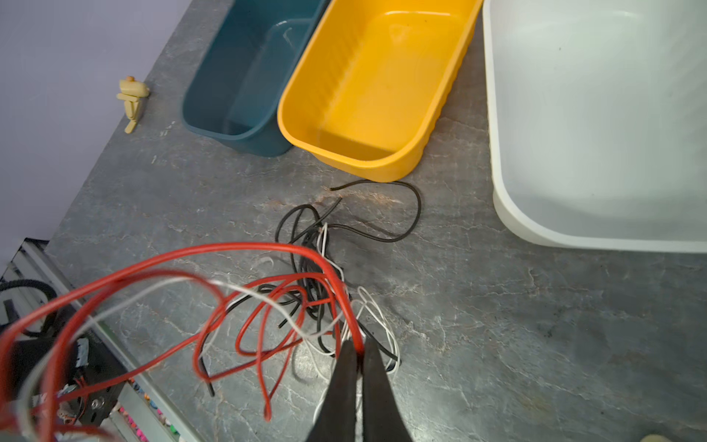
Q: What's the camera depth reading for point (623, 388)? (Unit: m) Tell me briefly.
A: Maybe 0.176 m.
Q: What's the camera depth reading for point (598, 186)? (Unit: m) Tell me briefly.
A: Maybe 0.211 m.
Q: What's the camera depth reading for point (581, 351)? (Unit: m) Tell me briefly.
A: Maybe 0.188 m.
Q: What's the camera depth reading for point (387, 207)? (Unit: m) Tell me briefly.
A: Maybe 0.268 m.
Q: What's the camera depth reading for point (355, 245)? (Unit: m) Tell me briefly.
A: Maybe 0.268 m.
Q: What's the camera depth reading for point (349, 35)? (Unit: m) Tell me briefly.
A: Maybe 0.317 m.
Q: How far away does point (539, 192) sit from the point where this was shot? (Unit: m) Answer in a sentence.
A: Its depth is about 0.223 m.
